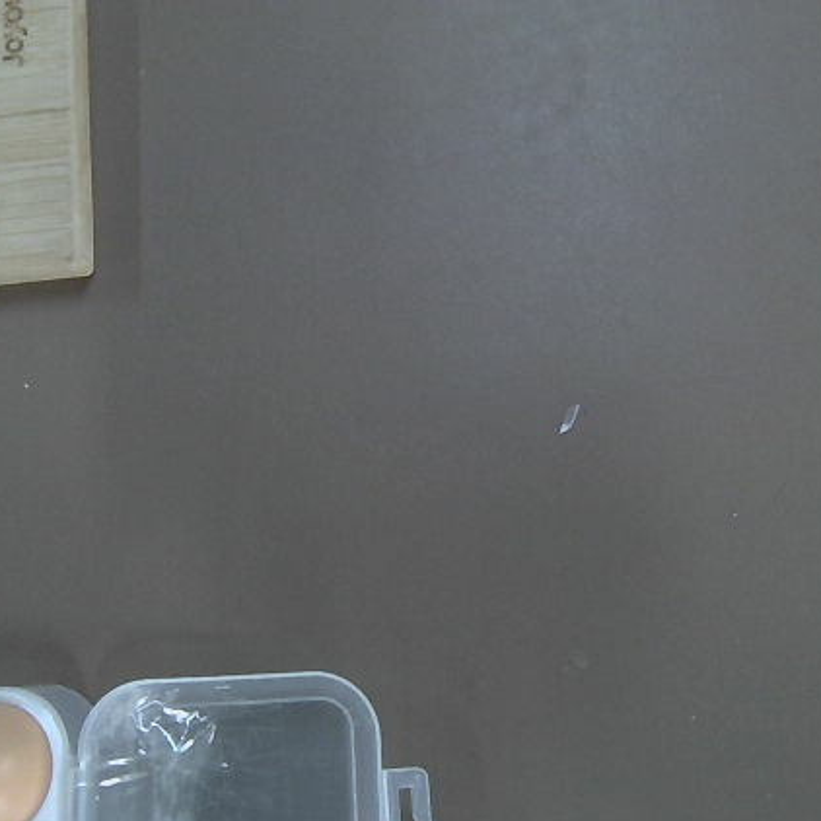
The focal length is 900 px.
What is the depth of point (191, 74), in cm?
37.5
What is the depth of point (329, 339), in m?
0.354
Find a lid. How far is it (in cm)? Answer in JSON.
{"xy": [238, 802], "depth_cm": 32.5}
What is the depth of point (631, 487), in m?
0.337
